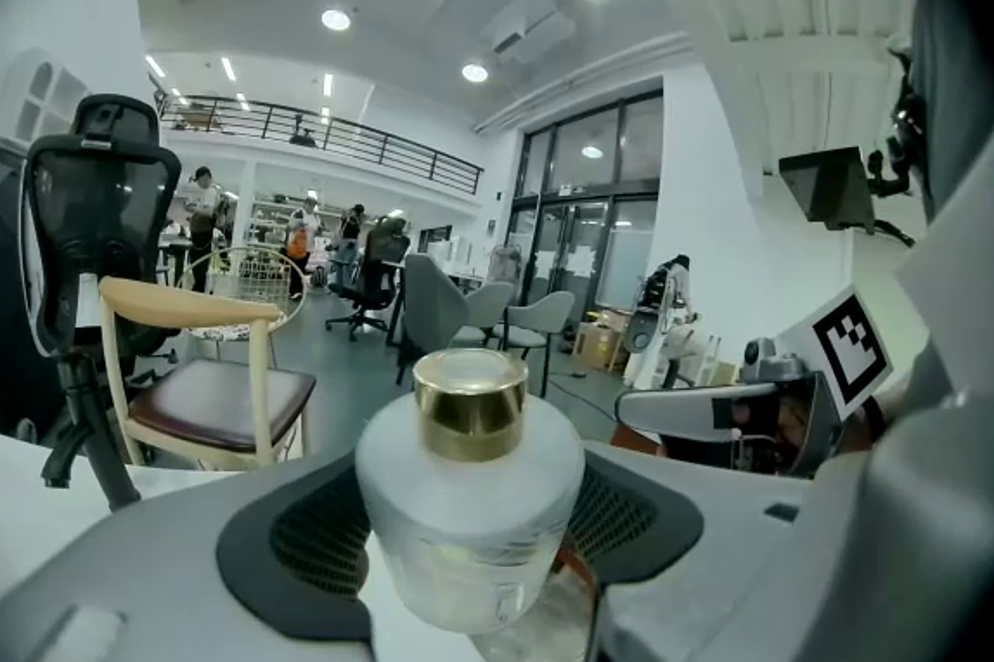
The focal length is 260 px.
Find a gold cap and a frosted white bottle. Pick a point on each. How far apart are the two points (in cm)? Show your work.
Gold cap: pixel (470, 401), depth ≈ 5.3 cm
Frosted white bottle: pixel (470, 515), depth ≈ 5.0 cm
Gap across the image ≈ 2.6 cm
Depth gap = 5.3 - 5.0 = 0.3 cm
Distance = sqrt(gap across the image^2 + depth gap^2) = sqrt(2.6^2 + 0.3^2) = 2.6 cm
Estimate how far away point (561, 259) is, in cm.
467.9
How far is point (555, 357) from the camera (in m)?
3.058
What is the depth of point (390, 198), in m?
5.555
